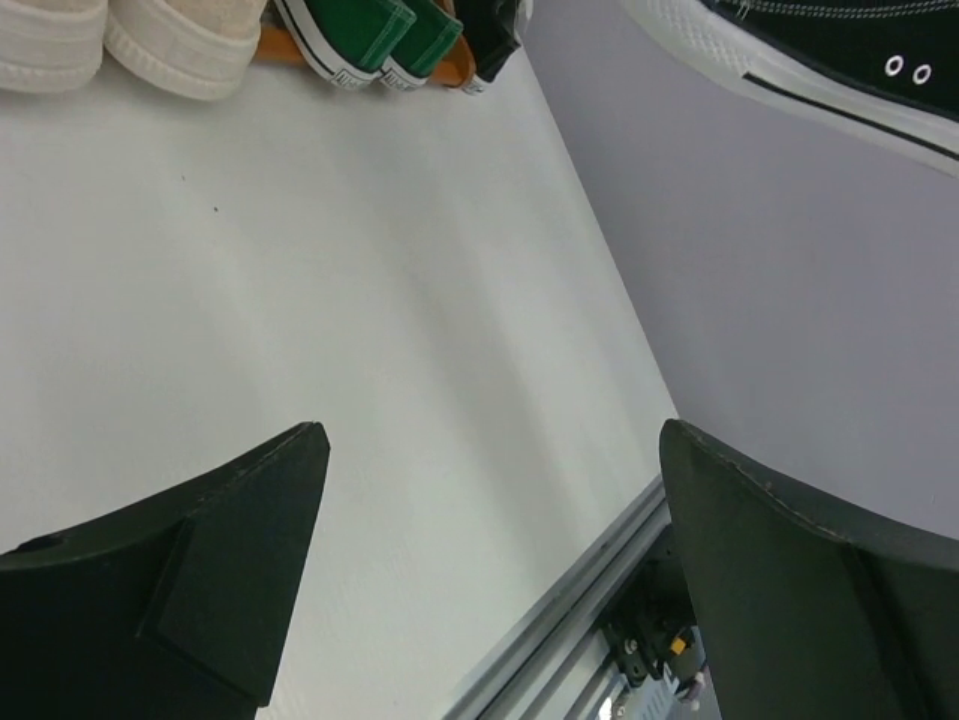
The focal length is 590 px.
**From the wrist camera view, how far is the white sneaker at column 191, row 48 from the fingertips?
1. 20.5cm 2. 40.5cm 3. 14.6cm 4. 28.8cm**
4

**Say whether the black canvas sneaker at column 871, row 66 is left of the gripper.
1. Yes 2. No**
2

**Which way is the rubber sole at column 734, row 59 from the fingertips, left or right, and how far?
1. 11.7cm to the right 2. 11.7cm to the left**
1

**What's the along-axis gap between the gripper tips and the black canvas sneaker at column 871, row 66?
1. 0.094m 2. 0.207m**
2

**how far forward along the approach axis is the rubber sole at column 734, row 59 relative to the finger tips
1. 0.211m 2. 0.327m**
1

